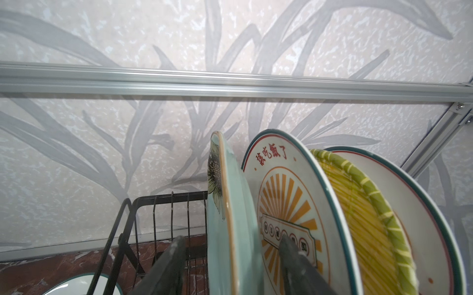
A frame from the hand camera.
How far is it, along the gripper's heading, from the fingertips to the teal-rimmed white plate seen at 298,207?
In the pointing direction, the distance still to close between the jaws and the teal-rimmed white plate seen at 298,207 is 1.8 in.

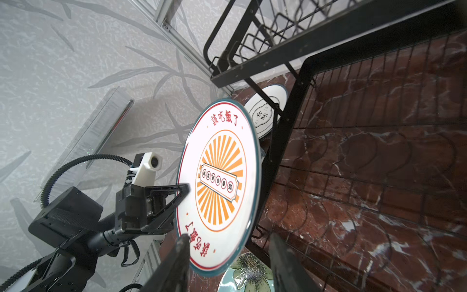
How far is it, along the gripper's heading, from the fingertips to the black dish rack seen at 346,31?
In the pointing direction, the distance still to close between the jaws and the black dish rack seen at 346,31 is 2.8 in.

